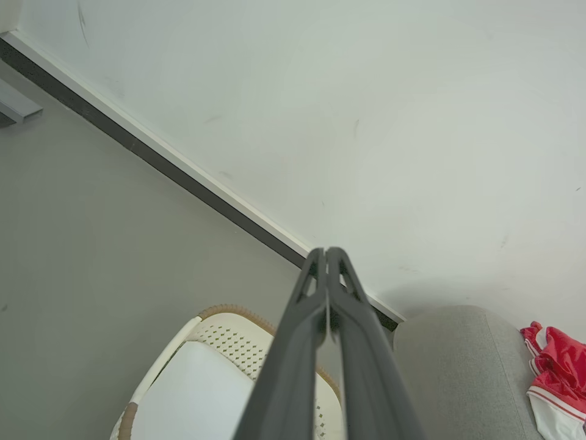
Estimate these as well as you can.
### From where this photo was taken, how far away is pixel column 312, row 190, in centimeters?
Approximately 66.1cm.

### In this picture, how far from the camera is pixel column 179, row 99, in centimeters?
59.8cm from the camera.

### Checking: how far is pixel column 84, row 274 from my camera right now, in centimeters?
48.5cm or so.

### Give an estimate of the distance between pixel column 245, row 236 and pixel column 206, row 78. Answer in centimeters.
It comes to 35.4cm.

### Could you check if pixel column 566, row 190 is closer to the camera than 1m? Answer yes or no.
yes

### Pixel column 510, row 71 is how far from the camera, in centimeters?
I'd estimate 45.8cm.

